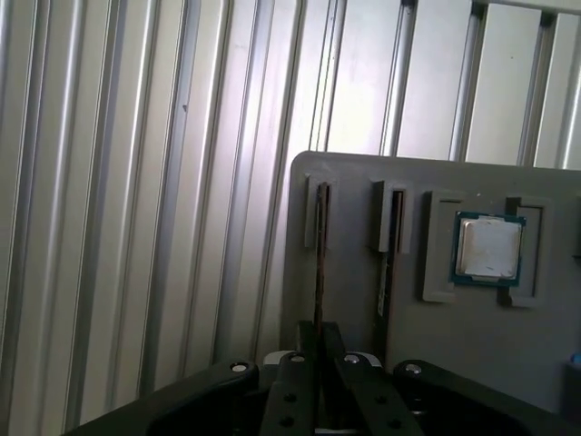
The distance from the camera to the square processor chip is 7 inches.
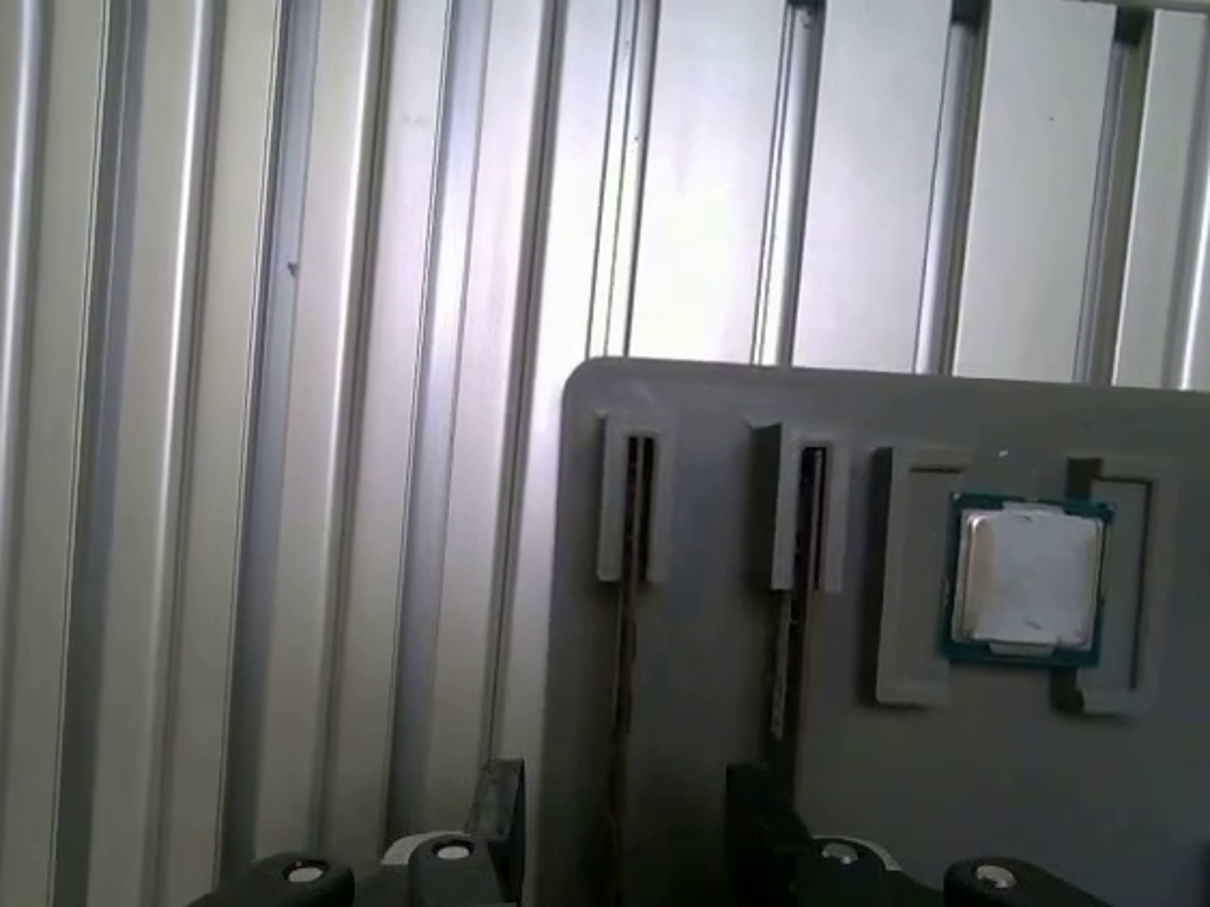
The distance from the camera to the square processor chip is 7 inches.
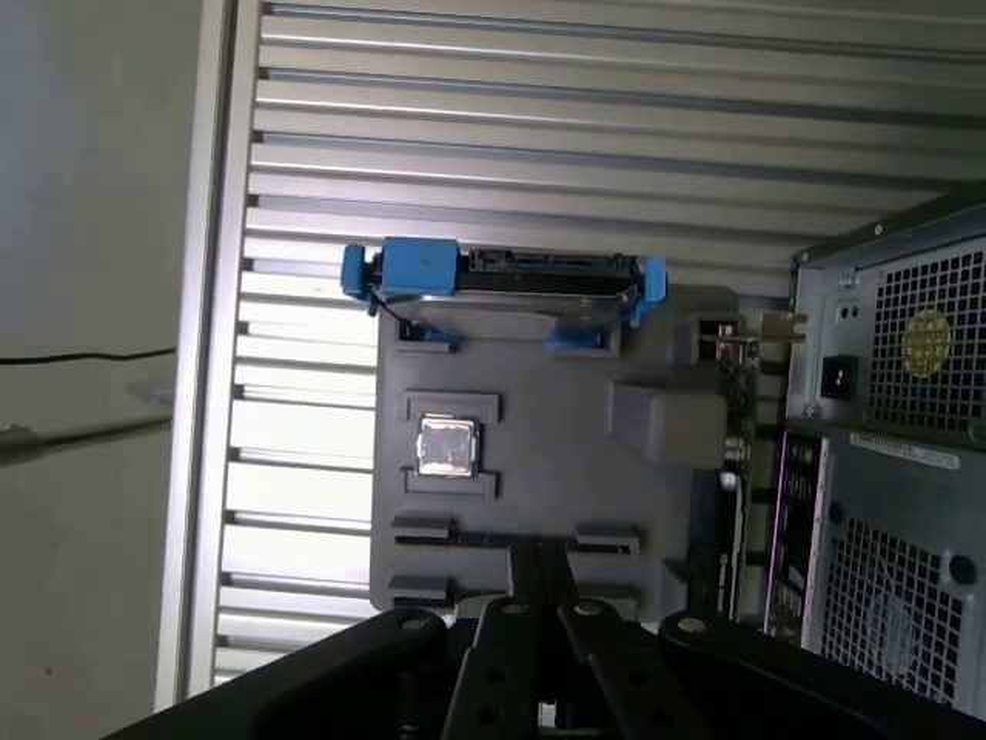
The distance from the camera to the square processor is 14 inches.
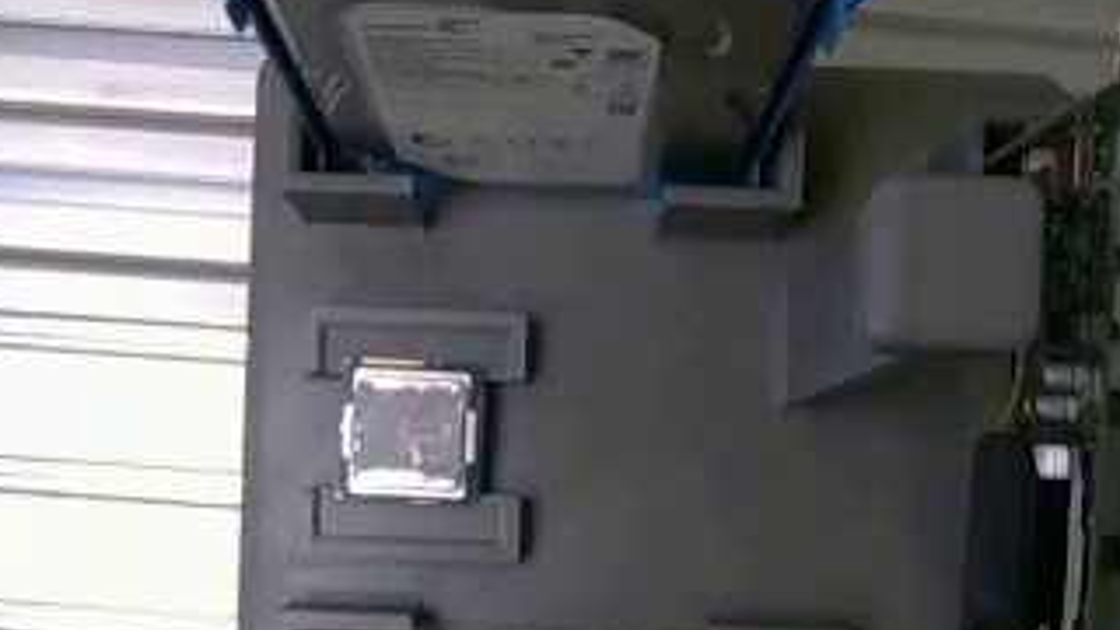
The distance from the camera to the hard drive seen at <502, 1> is 10 inches.
